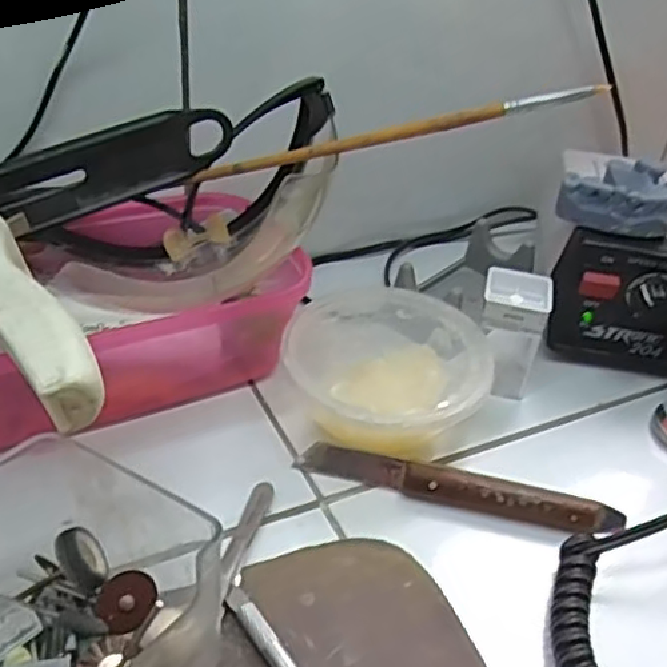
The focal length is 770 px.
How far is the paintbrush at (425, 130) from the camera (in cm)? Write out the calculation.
Edge pixels: (189, 180), (611, 85)
Physical span parallel to the image plane ≈ 20.1 cm
Apparent span = √((611 - 189)² + (180 - 85)²) = 433 px
Depth = focal length · physical span / apparent span = 770 · 20.1 / 433 = 35.7 cm
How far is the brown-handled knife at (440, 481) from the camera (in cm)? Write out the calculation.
Edge pixels: (302, 456), (626, 525)
Physical span parallel to the image plane ≈ 15.4 cm
Apparent span = √((626 - 302)² + (525 - 456)²) = 331 px
Depth = focal length · physical span / apparent span = 770 · 15.4 / 331 = 35.8 cm
